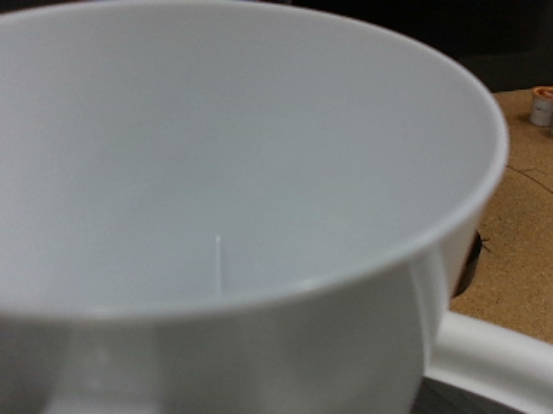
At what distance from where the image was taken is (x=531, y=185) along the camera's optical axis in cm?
59.6

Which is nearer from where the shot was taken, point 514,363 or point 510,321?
point 514,363

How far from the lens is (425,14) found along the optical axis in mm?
316

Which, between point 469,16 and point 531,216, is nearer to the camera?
point 469,16

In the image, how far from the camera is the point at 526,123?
75.5 centimetres

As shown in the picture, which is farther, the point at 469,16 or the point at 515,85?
the point at 515,85

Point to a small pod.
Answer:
(543,107)

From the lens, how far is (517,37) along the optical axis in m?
0.319

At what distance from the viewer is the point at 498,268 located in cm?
46.5

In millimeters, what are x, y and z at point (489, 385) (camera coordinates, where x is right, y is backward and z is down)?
(49, -129, 43)

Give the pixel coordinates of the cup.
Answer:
(225, 190)

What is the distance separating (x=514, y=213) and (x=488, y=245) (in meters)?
0.074

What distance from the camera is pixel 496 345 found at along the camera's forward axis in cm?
13.0

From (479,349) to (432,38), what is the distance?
0.776ft

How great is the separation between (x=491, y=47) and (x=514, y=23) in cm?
1.8

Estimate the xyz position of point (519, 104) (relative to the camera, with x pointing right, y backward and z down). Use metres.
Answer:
(0.359, -0.817, -0.157)

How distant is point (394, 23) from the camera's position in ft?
1.083

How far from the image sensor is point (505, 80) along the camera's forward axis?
856 millimetres

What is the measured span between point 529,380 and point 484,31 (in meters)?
0.242
